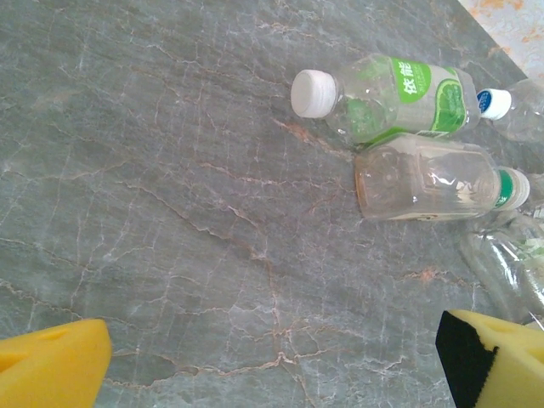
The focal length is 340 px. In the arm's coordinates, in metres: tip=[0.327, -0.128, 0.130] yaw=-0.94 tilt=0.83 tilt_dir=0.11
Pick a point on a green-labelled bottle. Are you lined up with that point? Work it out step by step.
Green-labelled bottle: pixel (391, 97)
Spot straight below the gripper: (179, 307)
Error right in the image ≈ 0.128 m
Error up in the image ≈ 0.139 m
Image right, in the arm's axes = (cos(yaw), sin(yaw)) = (cos(-0.94), sin(-0.94)) = (0.590, -0.808)
Image up, in the arm's axes = (-sin(yaw), cos(yaw)) = (0.808, 0.590)
Move = error right * image right + error up * image up = 0.128 * (0.590, -0.808) + 0.139 * (0.808, 0.590) = (0.188, -0.021) m
New position = tip + move = (0.327, -0.128) + (0.188, -0.021) = (0.515, -0.149) m
Length of the move = sqrt(0.188^2 + (-0.021)^2) = 0.189 m
Lined up (within 0.02 m)? 0.189 >= 0.02, so no
